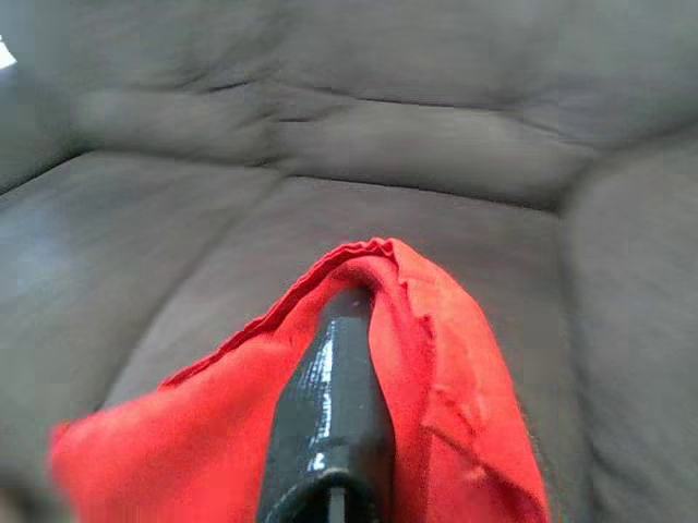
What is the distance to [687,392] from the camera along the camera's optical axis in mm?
309

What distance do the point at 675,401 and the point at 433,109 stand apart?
46.5 cm

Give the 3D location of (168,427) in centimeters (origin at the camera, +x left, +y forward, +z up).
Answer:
(4.3, 10.5, -4.1)

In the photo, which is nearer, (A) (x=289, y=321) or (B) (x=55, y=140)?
(A) (x=289, y=321)

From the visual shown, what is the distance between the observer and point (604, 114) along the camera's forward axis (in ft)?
1.809

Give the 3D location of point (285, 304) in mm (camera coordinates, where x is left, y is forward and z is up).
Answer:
(17, 117, -13)

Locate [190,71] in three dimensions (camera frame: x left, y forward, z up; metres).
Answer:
(0.286, 0.790, 0.334)

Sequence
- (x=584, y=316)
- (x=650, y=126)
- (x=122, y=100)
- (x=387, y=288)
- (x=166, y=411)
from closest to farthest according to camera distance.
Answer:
(x=387, y=288)
(x=166, y=411)
(x=584, y=316)
(x=650, y=126)
(x=122, y=100)

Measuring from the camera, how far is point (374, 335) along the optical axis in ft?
0.235

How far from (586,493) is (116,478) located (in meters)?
0.351

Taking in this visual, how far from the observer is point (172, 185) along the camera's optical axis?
770 mm

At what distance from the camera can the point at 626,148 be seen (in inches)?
22.05

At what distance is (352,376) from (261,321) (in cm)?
6.1

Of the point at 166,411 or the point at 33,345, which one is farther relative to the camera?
the point at 33,345

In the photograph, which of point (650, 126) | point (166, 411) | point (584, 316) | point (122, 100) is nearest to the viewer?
point (166, 411)

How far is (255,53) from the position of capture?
2.463 feet

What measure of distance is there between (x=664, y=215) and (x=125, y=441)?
20.44 inches

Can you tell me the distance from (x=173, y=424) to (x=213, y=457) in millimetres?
13

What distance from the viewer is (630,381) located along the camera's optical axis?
349mm

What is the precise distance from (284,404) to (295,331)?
44mm

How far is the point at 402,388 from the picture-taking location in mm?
65

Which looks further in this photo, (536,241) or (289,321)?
(536,241)

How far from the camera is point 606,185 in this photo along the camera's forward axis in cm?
55.5
